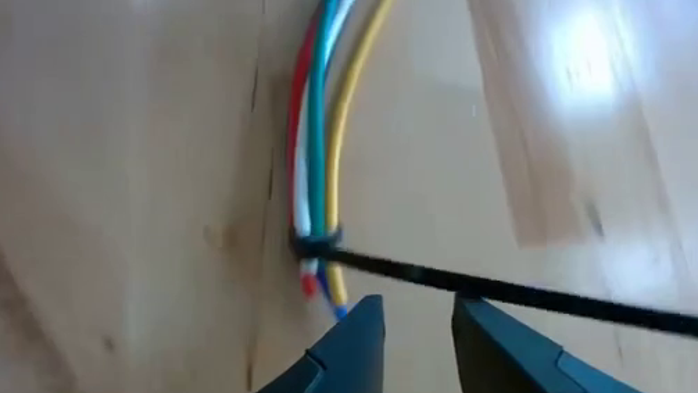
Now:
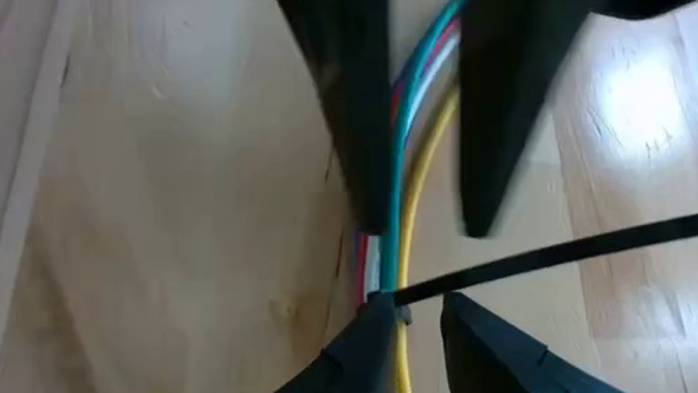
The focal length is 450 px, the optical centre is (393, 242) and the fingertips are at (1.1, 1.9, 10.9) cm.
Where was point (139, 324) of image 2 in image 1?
[71, 254]
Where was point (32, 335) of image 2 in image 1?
out of view
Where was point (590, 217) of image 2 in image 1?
[516, 141]
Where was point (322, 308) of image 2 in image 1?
[257, 230]
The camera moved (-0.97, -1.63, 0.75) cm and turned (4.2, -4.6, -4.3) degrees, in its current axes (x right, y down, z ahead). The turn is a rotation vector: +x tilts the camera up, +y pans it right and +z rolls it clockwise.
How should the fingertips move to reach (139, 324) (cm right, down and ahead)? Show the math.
Match in image 1: (71, 254)
Lens distortion: small
With the camera's turn undone = (71, 254) rotated by (-4.2, 4.6, 4.3) degrees = (121, 264)
Parallax in y = 264 − 324 = -60 px
Pixels from centre = 264 − 242 = 22 px
Depth = (focal length × move down − pixels from centre × move ahead) ÷ parallax = (450 × (-1.63) − 22 × 0.75) ÷ (-60) = (-733.5 − 16.5) ÷ (-60) = -750 ÷ (-60) = 12.5 cm
Right of the camera = (x − centre x) × depth ÷ focal length = (139 − 393) × 12.5 ÷ 450 = -7.1 cm
Down from the camera = (y − centre y) × depth ÷ focal length = (324 − 242) × 12.5 ÷ 450 = 2.3 cm
Offset = (right, down, depth) − fingertips = (-7.1, 2.3, 12.5) − (1.1, 1.9, 10.9) = (-8.2, 0.4, 1.6) cm
Between the fingers? no
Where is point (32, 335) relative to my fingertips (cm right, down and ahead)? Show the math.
Match in image 1: out of view, so can't triangulate
Depth by eye ≈ 11.5 cm
Right of the camera = (x − centre x) × depth ÷ focal length = (32 − 393) × 11.5 ÷ 450 = -9.2 cm
Down from the camera = (y − centre y) × depth ÷ focal length = (335 − 242) × 11.5 ÷ 450 = 2.4 cm
Offset = (right, down, depth) − fingertips = (-9.2, 2.4, 11.5) − (1.1, 1.9, 10.9) = (-10.3, 0.5, 0.6) cm
Between the fingers? no
